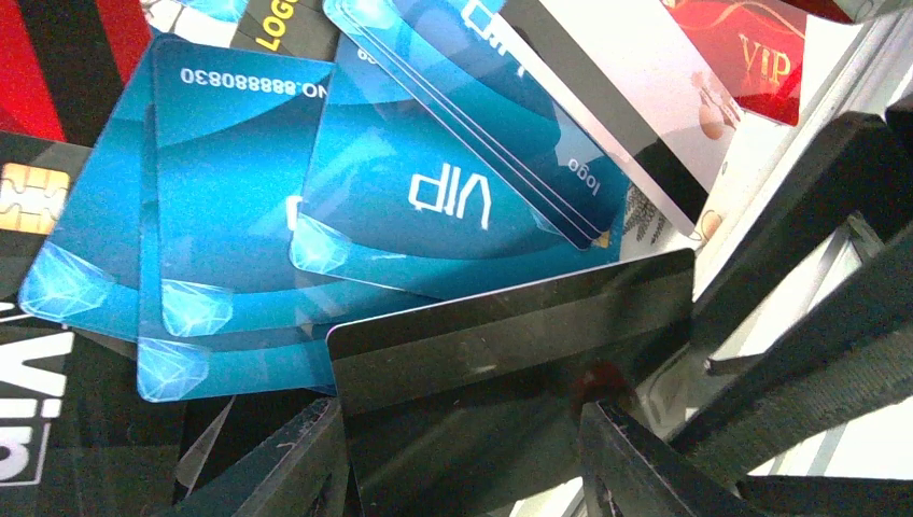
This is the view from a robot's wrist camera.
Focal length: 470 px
Robot, is the credit cards at (410, 206) under 9.7 cm from your finger tips? yes
aligned with the glossy black card at (517, 354) within 3.1 cm? yes
up or down in the picture so the gripper points at the red card at (755, 54)
Reply in plain English. Move up in the image.
